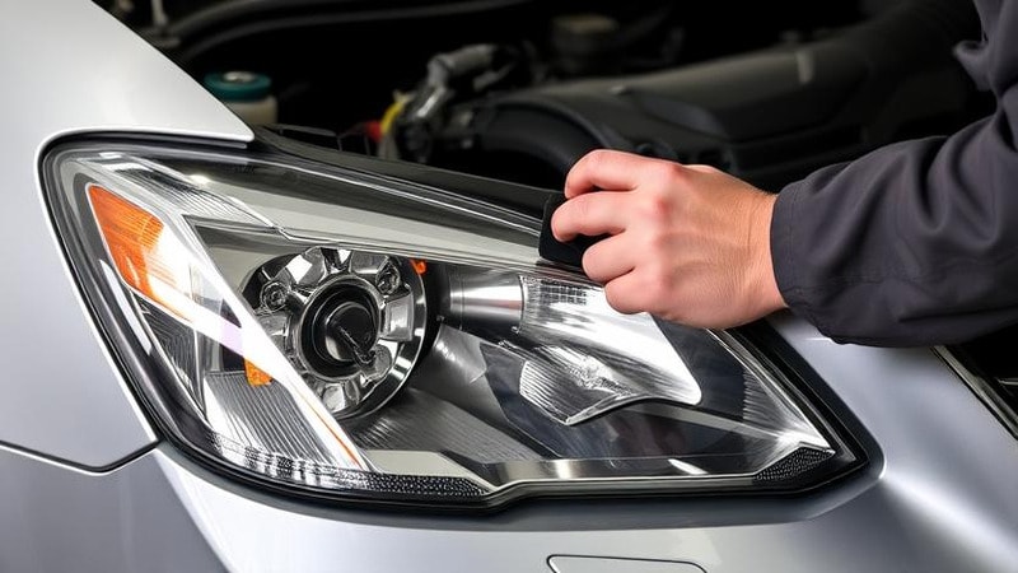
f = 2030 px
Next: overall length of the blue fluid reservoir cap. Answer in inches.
2.1
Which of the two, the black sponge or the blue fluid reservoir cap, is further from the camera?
blue fluid reservoir cap
